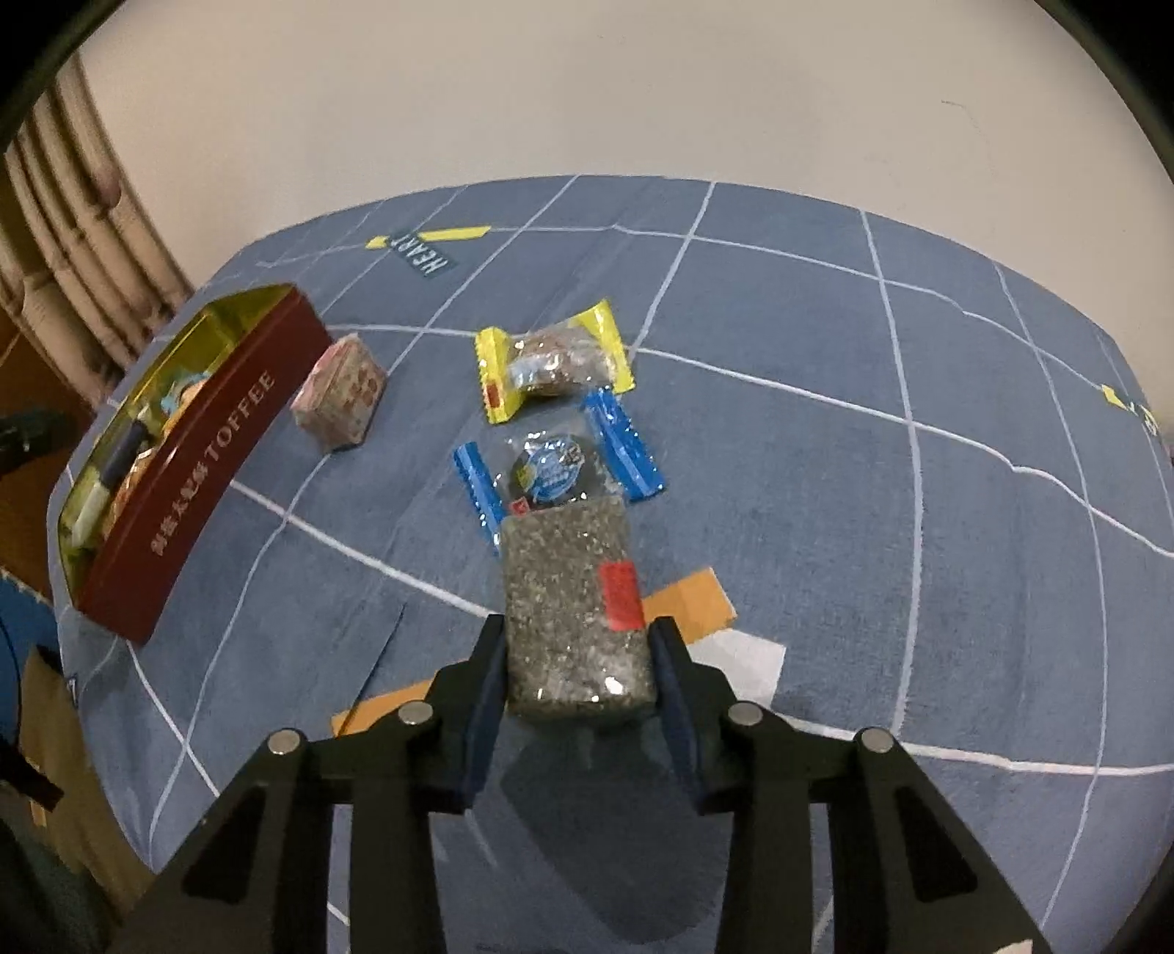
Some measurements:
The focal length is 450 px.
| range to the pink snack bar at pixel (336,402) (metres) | 0.176 |
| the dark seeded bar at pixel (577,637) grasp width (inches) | 1.3 |
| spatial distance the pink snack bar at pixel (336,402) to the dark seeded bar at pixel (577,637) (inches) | 5.9 |
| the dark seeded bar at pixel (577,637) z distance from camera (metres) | 0.102 |
